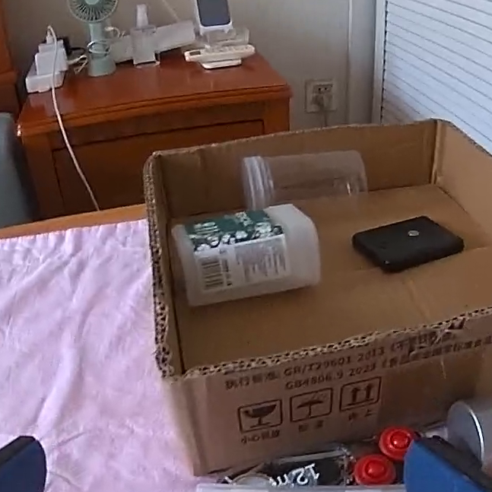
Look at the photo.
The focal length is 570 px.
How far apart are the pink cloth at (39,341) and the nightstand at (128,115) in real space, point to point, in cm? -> 63.3 cm
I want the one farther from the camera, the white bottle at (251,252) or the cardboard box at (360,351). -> the white bottle
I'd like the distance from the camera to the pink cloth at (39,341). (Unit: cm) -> 36.9 cm
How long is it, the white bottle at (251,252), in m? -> 0.083 m
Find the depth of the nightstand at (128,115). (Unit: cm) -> 89.9 cm
